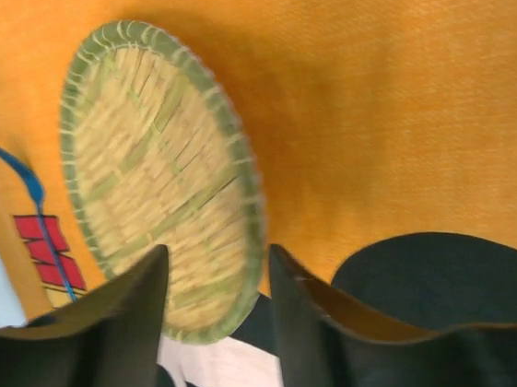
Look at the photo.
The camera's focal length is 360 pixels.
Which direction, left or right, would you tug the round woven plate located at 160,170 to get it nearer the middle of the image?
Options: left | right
right

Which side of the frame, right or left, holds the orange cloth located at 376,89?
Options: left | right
right

